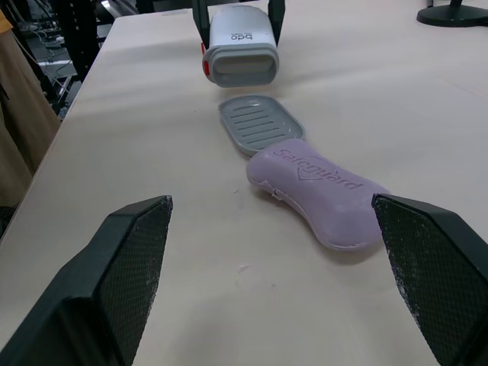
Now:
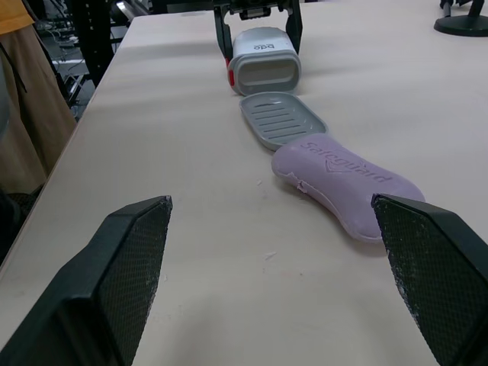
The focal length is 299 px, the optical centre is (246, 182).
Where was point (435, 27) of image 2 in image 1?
[418, 19]
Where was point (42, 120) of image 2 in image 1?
[28, 126]
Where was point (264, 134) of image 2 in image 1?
[242, 139]
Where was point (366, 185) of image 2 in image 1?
[337, 193]
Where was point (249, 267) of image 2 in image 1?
[221, 281]
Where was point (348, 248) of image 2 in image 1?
[321, 257]
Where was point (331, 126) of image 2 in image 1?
[307, 129]
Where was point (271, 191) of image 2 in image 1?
[246, 199]
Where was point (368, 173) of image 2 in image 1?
[340, 180]
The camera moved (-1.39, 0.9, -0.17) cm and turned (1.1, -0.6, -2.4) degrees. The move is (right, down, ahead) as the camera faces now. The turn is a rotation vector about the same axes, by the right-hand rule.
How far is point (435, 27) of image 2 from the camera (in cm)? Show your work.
Match in image 1: (418, 19)
Lens distortion: small
Without the rotation = (418, 19) rotated by (-1.1, 0.6, 2.4) degrees = (427, 33)
Shift in x = 427 - 435 = -8 px, too small to triangulate
Estimated depth ~ 44.9 cm
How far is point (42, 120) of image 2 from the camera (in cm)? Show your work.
Match in image 1: (28, 126)
Lens distortion: too large to triangulate
Estimated depth ~ 74.4 cm
